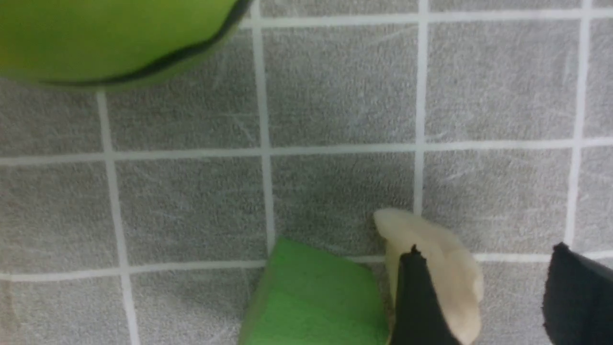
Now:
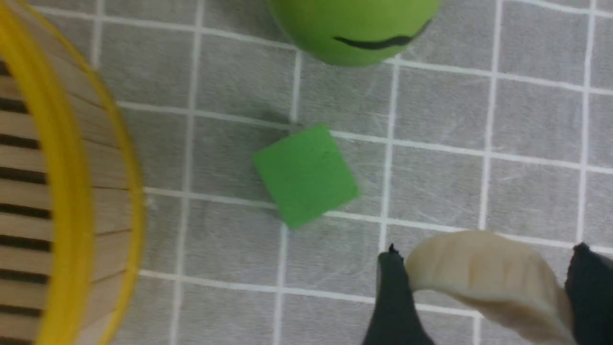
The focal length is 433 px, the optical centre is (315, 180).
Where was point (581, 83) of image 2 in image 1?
[579, 1]
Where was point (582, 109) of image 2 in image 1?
[579, 49]
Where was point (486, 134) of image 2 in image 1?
[416, 118]
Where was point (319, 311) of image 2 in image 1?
out of view
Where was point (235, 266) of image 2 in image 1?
out of view
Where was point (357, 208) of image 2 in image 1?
[239, 251]
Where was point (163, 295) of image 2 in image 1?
out of view
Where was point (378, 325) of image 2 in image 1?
on the gripper
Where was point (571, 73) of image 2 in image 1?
out of view
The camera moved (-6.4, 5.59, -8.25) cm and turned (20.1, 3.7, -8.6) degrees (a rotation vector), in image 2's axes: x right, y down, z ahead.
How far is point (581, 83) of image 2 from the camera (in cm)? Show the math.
In image 1: (579, 1)
Lens distortion: small
Corrected for the turn = (579, 1) rotated by (-20.1, -3.7, 8.6) degrees = (538, 200)
Shift in y = 200 - 83 = 117 px
Pixels from centre = 200 - 180 = 20 px
Depth = (focal length × move down - pixels from centre × move ahead) / shift = (433 × 5.59 - 20 × (-8.25)) / 117 = (2420.47 - (-165)) / 117 = 2585.47 / 117 = 22.1 cm
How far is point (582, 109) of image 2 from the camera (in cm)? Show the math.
In image 1: (579, 49)
Lens distortion: small
Corrected for the turn = (579, 49) rotated by (-20.1, -3.7, 8.6) degrees = (540, 242)
Shift in y = 242 - 109 = 133 px
Pixels from centre = 242 - 180 = 62 px
Depth = (focal length × move down - pixels from centre × move ahead) / shift = (433 × 5.59 - 62 × (-8.25)) / 133 = (2420.47 - (-511.5)) / 133 = 2931.97 / 133 = 22.0 cm
